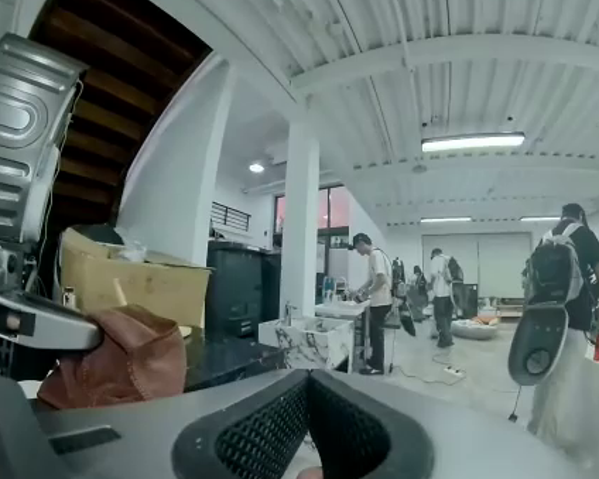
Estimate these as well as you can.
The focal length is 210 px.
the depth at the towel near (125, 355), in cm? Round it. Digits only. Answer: 13
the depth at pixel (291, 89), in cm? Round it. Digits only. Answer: 176
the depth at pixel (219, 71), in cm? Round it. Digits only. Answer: 149
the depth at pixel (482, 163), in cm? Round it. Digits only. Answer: 251
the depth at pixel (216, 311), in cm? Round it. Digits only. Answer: 134
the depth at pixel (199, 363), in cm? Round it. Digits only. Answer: 47
